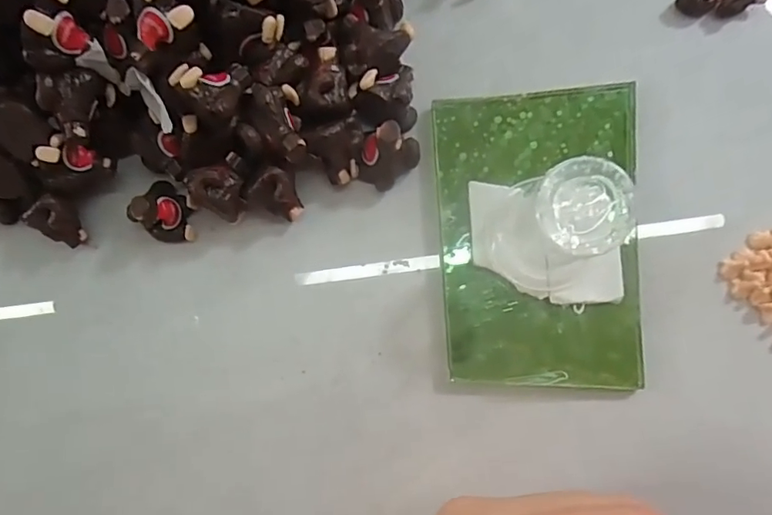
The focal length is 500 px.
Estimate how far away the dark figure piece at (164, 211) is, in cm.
18.6
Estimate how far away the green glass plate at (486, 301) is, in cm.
17.8
